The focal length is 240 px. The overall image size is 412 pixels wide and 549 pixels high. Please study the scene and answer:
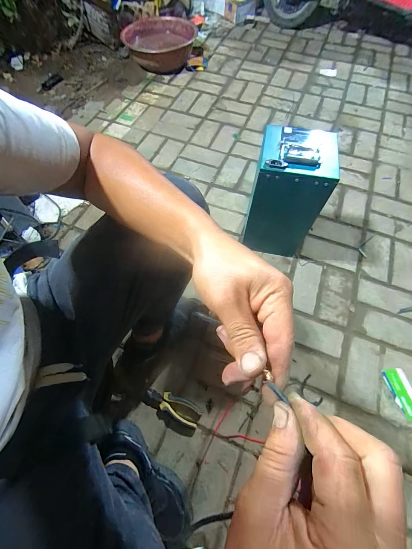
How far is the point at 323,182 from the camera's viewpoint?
549mm

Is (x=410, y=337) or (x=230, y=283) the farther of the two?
(x=410, y=337)

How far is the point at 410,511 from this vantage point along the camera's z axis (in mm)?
547

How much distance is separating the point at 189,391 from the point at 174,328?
0.179 meters

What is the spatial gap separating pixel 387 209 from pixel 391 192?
0.090 m

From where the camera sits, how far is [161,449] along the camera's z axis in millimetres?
591

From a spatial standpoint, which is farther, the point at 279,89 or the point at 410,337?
the point at 279,89

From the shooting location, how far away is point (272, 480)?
0.131 meters

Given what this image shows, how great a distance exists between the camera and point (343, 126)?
3.704 ft

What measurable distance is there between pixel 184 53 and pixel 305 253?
1.360 meters

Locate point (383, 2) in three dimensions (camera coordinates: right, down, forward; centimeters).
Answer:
(89.4, -136.8, 122.3)

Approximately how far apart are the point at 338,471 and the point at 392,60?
2025mm

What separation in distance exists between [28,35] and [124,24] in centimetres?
52.5

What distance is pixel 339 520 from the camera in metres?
0.102

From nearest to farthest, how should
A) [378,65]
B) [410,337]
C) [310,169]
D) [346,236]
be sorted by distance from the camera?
[310,169] < [410,337] < [346,236] < [378,65]

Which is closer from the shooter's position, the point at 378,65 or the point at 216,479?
the point at 216,479

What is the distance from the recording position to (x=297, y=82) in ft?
4.295

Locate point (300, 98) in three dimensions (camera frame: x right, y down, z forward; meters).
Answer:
(0.485, -0.899, 1.242)

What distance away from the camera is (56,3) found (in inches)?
52.00

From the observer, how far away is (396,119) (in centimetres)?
113.4

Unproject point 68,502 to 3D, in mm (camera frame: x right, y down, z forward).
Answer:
(-156, 260, 276)

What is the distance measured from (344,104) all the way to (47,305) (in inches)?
59.99

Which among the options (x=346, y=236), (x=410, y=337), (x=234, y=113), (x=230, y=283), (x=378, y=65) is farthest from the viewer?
(x=378, y=65)
